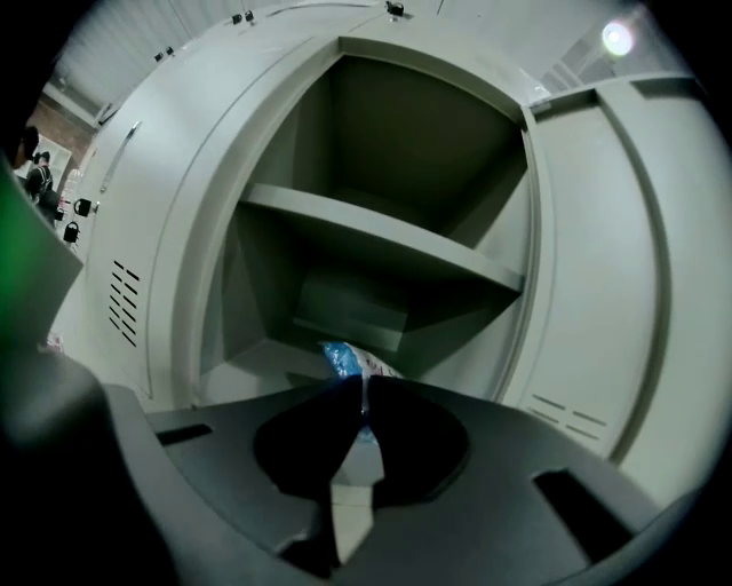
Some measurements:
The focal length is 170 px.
> Estimate how far from the lens the blue-and-white crinkly plastic packet near x=343, y=358 is.
A: 0.070 m B: 0.130 m
B
> If I'm looking through this camera, how far away is the surface at x=213, y=301?
A: 0.211 m B: 0.492 m C: 0.138 m D: 0.322 m
C
> distance camera the surface at x=363, y=169
A: 0.143 m B: 0.612 m C: 0.377 m D: 0.232 m
C
> how far away is the surface at x=228, y=375 from the camera in this shot
A: 0.323 m B: 0.163 m
B
